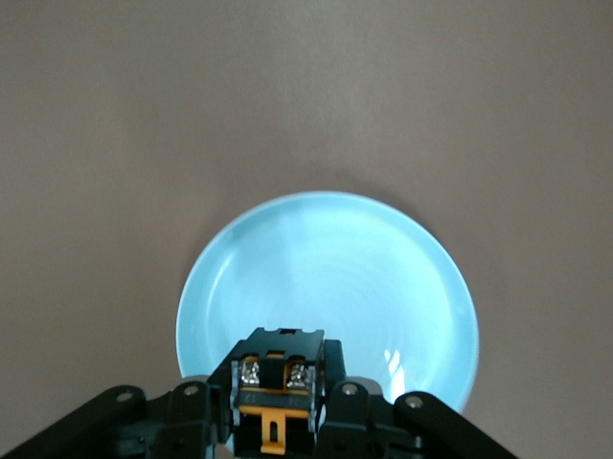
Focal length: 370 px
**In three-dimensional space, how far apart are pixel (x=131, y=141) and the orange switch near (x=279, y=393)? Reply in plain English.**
It's about 194 mm.

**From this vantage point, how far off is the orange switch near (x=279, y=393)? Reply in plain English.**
Around 126 mm.

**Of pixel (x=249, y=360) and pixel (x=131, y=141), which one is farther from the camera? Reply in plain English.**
Pixel (x=131, y=141), it's more distant.

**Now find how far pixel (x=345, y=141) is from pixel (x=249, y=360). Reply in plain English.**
Around 153 mm.

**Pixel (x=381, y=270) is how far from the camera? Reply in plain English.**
238 mm.

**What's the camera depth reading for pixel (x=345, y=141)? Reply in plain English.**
Estimated at 235 mm.

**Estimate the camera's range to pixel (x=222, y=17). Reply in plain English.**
I'd say 230 mm.

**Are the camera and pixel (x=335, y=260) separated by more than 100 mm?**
yes

